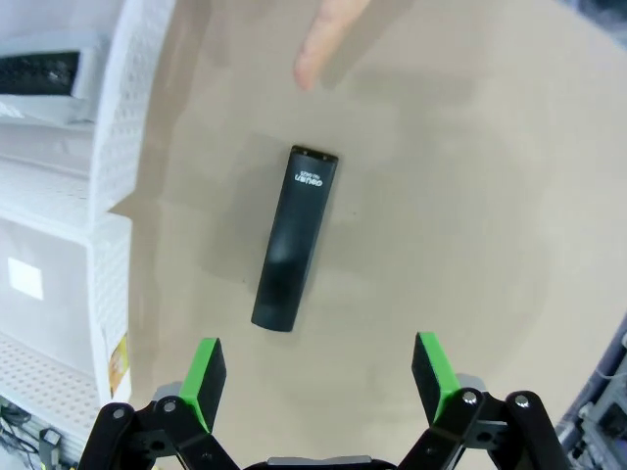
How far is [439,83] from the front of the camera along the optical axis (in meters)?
0.220

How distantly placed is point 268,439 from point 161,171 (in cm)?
27.6

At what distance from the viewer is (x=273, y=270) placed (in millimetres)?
214

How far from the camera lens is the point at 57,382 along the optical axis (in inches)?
11.14

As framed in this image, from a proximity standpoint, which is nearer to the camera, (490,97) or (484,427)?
(484,427)

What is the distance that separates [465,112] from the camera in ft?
0.740

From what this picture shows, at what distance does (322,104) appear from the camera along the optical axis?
227 millimetres

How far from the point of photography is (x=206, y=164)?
0.791ft

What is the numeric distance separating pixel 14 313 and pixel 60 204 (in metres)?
0.212

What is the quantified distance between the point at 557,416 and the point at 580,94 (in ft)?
1.187

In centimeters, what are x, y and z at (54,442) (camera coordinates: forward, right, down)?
(51.8, -54.8, 42.3)

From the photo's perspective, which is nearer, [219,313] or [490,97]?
[490,97]

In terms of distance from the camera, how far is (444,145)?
234 mm

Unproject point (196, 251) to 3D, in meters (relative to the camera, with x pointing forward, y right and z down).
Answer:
(0.262, -0.090, 0.008)

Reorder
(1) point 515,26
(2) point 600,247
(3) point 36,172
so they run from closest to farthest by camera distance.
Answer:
(1) point 515,26, (3) point 36,172, (2) point 600,247

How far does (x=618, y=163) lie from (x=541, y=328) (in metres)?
0.172

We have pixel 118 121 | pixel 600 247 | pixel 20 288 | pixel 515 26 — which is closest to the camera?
pixel 118 121

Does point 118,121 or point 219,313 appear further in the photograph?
point 219,313

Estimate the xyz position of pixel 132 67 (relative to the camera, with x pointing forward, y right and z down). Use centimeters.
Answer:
(18.1, -11.2, -10.7)

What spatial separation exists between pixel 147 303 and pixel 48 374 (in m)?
0.168

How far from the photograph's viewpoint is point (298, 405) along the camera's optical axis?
31.0cm

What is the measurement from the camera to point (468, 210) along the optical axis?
0.816ft

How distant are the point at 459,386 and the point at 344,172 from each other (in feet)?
0.560
